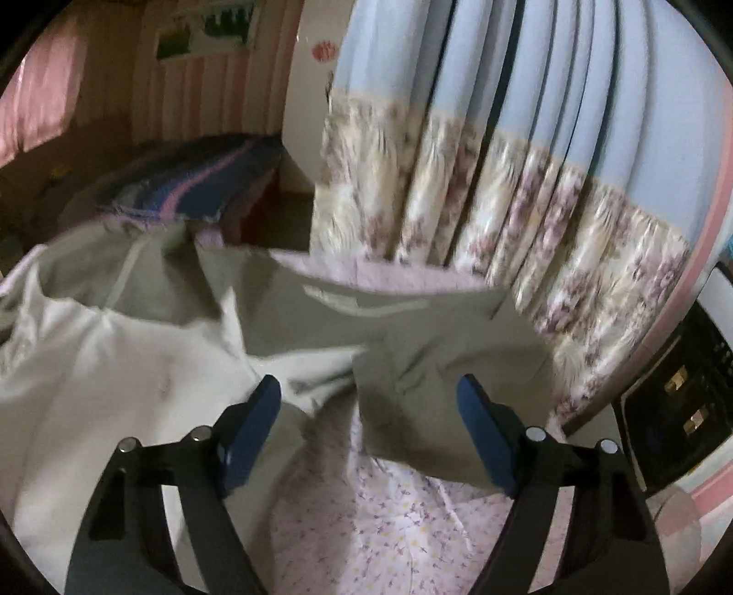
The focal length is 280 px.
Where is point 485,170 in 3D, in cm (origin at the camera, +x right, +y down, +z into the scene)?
(17.4, -19.6, 36.4)

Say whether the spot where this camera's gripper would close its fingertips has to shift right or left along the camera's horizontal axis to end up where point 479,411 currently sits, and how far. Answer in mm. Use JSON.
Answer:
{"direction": "right", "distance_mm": 38}

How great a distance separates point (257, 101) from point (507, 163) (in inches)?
117.71

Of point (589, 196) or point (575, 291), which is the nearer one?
point (589, 196)

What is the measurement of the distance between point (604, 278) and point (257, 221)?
1.790 metres

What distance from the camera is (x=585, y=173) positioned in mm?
312

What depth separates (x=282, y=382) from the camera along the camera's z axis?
0.681 ft

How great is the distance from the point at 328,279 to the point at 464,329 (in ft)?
0.717

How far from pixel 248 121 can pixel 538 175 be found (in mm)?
3060

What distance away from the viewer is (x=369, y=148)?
1.065 ft

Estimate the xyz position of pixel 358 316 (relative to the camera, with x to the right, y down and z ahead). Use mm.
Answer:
(-11, 17, 302)

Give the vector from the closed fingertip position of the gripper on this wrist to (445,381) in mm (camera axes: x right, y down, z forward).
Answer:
(46, 13, 36)

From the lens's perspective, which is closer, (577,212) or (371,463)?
(371,463)

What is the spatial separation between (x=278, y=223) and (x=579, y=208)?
2.030 meters

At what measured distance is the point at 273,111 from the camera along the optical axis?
232.4cm

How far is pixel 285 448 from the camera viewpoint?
0.163 m

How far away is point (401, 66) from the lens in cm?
24.7

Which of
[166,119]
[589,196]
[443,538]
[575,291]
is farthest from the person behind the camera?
[166,119]

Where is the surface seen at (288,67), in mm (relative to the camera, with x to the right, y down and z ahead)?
(-802, -2340, 2021)

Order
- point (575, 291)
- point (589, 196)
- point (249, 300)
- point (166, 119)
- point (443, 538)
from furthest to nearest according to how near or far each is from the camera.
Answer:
point (166, 119) → point (575, 291) → point (589, 196) → point (249, 300) → point (443, 538)

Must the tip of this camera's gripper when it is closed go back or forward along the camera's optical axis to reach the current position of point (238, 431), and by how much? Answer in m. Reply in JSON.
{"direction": "back", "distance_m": 0.057}

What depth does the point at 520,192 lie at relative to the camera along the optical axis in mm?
360

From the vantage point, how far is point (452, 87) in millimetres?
268

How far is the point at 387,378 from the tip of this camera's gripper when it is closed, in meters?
0.045

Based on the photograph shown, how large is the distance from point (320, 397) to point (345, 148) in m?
0.350

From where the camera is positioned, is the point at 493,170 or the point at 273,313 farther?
the point at 493,170

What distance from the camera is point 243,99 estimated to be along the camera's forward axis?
217.3cm
